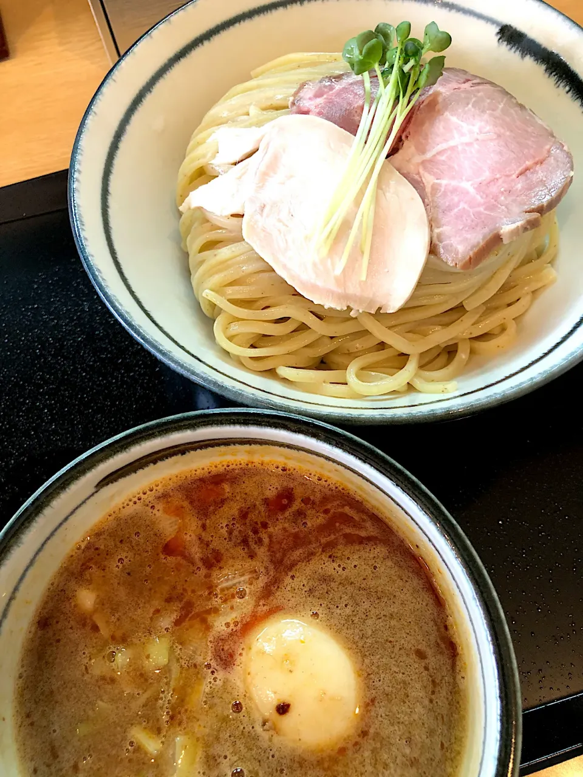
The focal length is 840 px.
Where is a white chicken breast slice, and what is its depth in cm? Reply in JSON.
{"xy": [302, 208], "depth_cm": 31.8}
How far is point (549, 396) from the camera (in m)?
0.329
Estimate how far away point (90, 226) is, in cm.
31.3
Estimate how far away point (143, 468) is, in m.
0.258
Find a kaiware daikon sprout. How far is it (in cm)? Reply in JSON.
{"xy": [379, 122], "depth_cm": 31.3}
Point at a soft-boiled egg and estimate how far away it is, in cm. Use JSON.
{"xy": [301, 682], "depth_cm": 24.8}
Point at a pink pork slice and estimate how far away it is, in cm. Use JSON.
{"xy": [466, 159], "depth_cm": 32.4}
